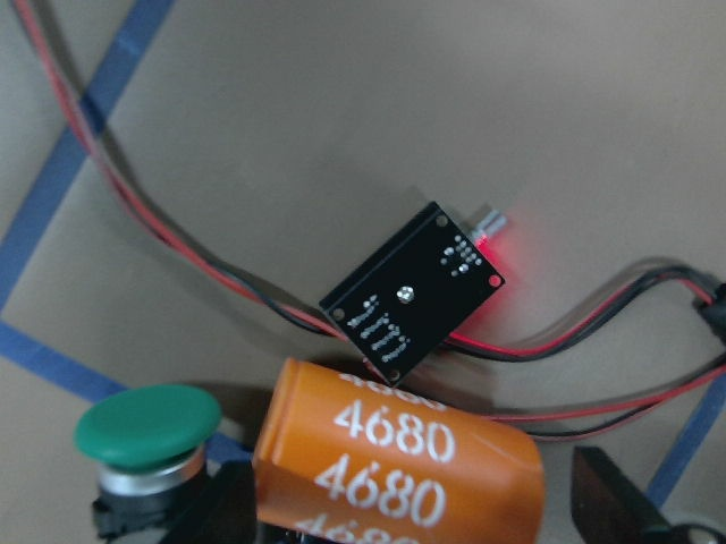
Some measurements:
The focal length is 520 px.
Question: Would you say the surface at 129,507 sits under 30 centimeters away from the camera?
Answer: yes

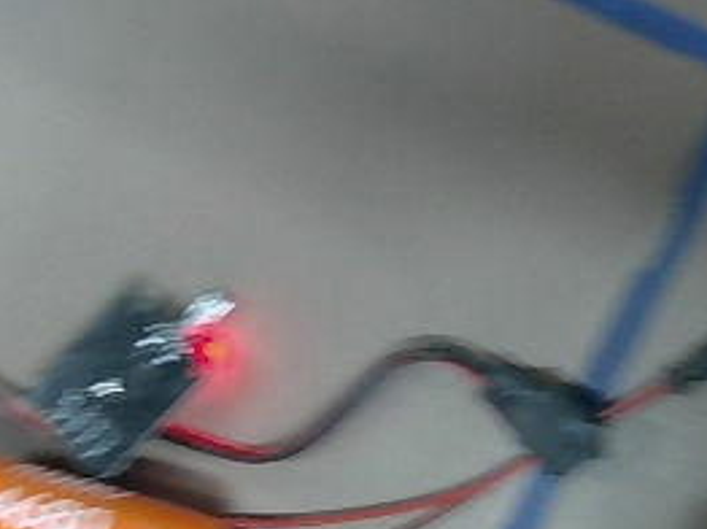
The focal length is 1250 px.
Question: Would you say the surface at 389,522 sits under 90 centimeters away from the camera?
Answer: yes

